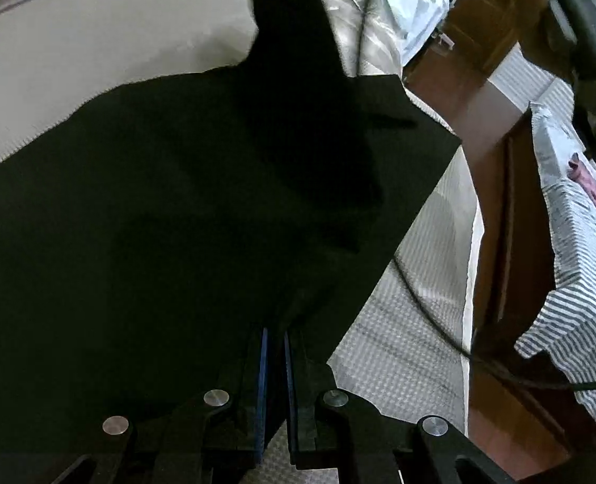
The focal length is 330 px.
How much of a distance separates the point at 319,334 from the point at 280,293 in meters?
0.026

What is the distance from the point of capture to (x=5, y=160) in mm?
123

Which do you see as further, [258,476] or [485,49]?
[485,49]

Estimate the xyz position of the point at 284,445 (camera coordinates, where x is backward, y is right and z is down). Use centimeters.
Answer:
(-12.2, -0.4, 8.9)

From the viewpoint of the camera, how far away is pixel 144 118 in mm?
159

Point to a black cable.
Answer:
(587, 385)

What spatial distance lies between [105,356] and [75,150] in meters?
0.109

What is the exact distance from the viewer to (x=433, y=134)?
0.304 metres

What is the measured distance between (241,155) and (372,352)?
0.128 meters

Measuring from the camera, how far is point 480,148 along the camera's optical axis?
5.270 ft

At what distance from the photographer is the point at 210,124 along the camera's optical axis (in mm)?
174

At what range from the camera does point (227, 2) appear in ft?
1.119

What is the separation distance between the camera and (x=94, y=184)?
5.34 inches

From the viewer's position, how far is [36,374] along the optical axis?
0.092 m

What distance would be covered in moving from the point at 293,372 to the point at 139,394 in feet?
0.215

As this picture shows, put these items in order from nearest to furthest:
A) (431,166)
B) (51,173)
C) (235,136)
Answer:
(51,173) → (235,136) → (431,166)

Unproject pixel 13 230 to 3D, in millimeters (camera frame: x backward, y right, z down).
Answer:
(-111, -136, -7)

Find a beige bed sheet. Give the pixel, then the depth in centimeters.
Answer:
[35, 67], 17.9 centimeters

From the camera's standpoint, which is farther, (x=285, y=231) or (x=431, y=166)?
(x=431, y=166)
